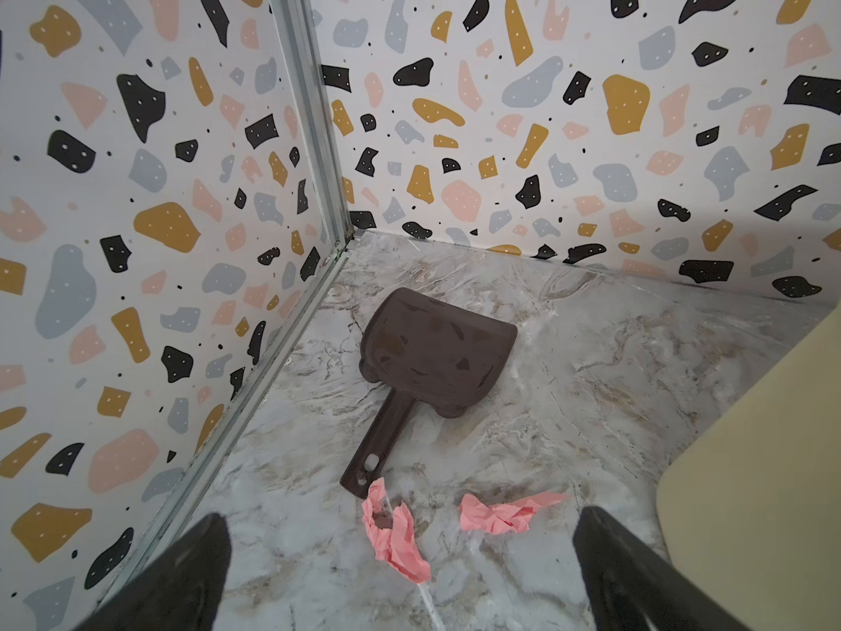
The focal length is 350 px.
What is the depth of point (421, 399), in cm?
37.1
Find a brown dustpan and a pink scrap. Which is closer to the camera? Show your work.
Brown dustpan: pixel (433, 349), depth ≈ 41.1 cm
Pink scrap: pixel (392, 542), depth ≈ 28.6 cm
Comparison: 28.6 < 41.1
Answer: pink scrap
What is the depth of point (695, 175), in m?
0.399
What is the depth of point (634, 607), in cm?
7.3
